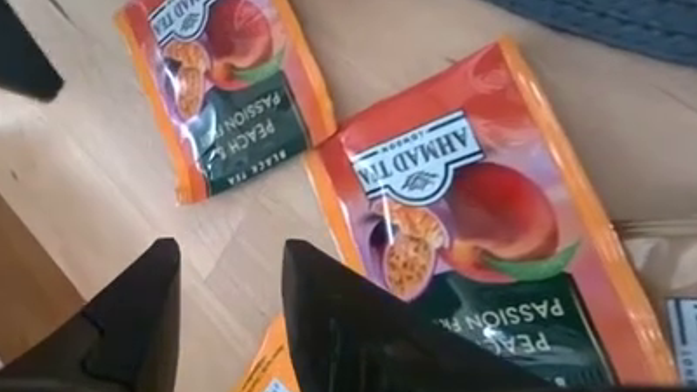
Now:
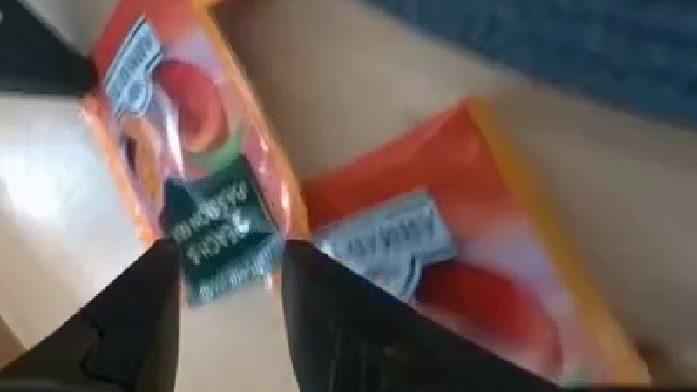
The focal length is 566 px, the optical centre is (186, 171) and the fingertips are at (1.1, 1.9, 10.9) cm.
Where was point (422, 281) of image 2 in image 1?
[453, 180]
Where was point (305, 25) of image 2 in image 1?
out of view
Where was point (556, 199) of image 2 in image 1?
[563, 120]
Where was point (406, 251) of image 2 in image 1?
[440, 157]
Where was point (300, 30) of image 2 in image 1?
out of view
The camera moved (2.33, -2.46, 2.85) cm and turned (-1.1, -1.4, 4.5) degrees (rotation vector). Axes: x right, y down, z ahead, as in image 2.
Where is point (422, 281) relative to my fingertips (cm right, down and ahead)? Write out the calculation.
Match in image 1: (453, 180)
Lens distortion: small
Corrected for the turn = (453, 180) rotated by (1.1, 1.4, -4.5) degrees = (470, 147)
Disparity in y = 147 - 281 = -134 px
Pixels from centre = 147 - 171 = -24 px
Depth = (focal length * move down - pixels from centre * move ahead) / disparity = (566 * (-2.46) - (-24) * 2.85) / (-134) = (-1392.36 - (-68.4)) / (-134) = -1323.96 / (-134) = 9.9 cm
Right of the camera = (x - centre x) * depth / focal length = (422 - 186) * 9.9 / 566 = 4.1 cm
Down from the camera = (y - centre y) * depth / focal length = (281 - 171) * 9.9 / 566 = 1.9 cm
From the fingertips = (right, down, depth) - fingertips = (4.1, 1.9, 9.9) - (1.1, 1.9, 10.9) = (3.0, 0.0, -1.0) cm
Between the fingers? maybe
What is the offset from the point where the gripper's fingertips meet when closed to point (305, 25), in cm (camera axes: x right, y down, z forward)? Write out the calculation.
Match in image 1: out of view, so can't triangulate
Estimated depth: about 11.6 cm
Right of the camera = (x - centre x) * depth / focal length = (305 - 186) * 11.6 / 566 = 2.4 cm
Down from the camera = (y - centre y) * depth / focal length = (25 - 171) * 11.6 / 566 = -3.0 cm
From the fingertips = (right, down, depth) - fingertips = (2.4, -3.0, 11.6) - (1.1, 1.9, 10.9) = (1.3, -4.9, 0.7) cm
Between the fingers? no
